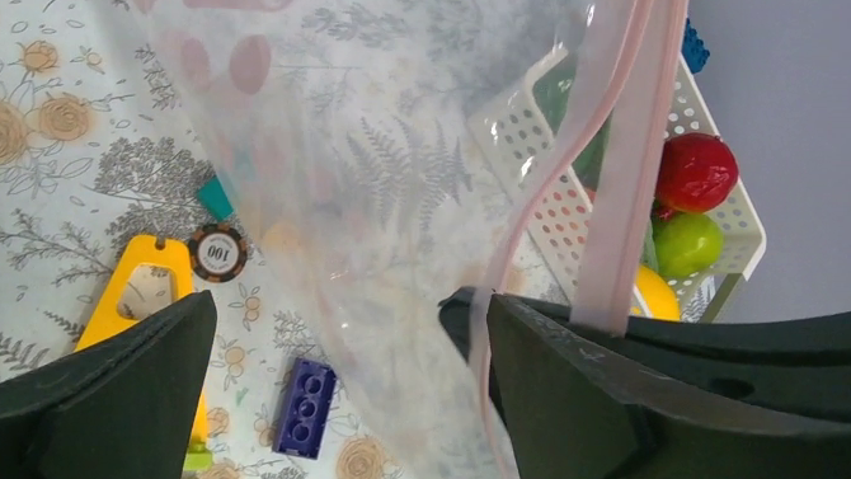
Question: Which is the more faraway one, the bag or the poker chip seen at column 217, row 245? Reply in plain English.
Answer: The bag is the more distant one.

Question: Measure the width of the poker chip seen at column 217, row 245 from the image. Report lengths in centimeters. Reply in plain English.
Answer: roughly 4.0 cm

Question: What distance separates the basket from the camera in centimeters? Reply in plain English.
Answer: I'd estimate 44.1 cm.

